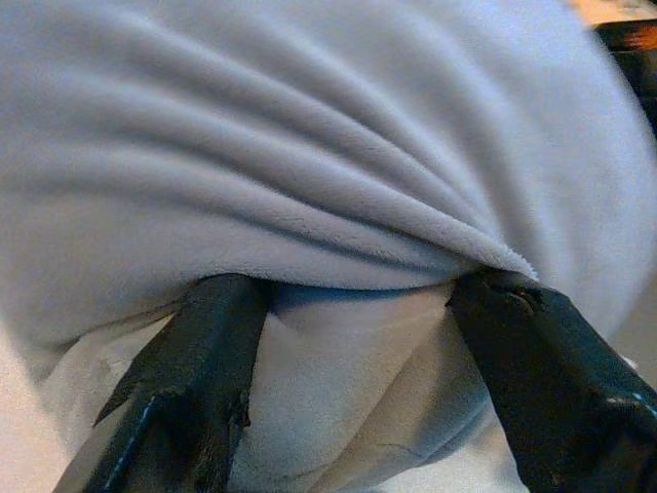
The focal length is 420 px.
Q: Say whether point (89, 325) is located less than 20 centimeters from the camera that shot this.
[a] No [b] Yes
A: b
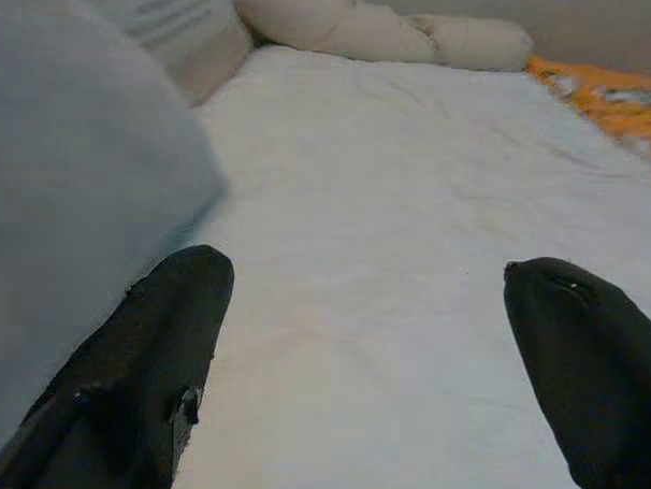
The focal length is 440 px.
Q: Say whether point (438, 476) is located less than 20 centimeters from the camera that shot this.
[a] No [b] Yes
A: a
